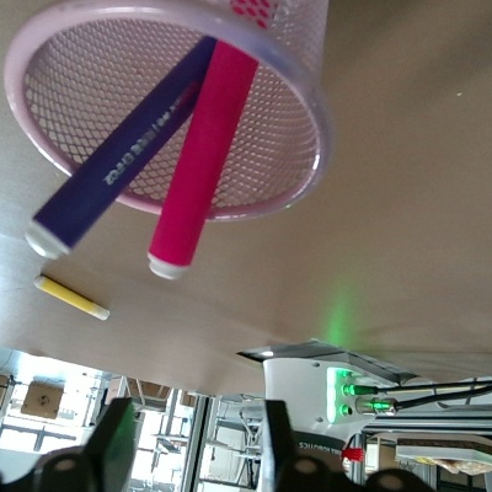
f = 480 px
Pushing the dark purple pen at column 122, row 150 over toward the magenta pen at column 203, row 142: right or left, camera view? Answer: right
Seen from the camera, does reaching the dark purple pen at column 122, row 150 from its right put the hand between the magenta pen at column 203, row 142 and the dark purple pen at column 122, row 150? Answer: yes
